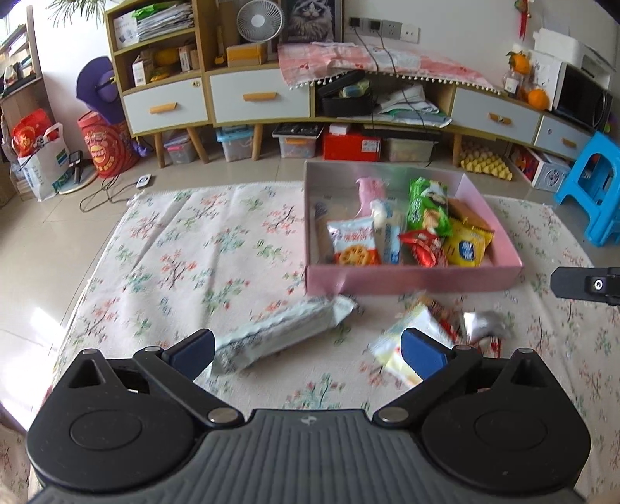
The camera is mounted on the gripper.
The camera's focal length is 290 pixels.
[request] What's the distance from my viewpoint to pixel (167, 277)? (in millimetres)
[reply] 309 millimetres
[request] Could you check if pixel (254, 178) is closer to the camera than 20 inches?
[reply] No
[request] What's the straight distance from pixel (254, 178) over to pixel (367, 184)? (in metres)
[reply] 0.768 metres
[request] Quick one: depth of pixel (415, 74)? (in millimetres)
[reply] 816 millimetres
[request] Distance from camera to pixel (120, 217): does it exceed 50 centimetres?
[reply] Yes
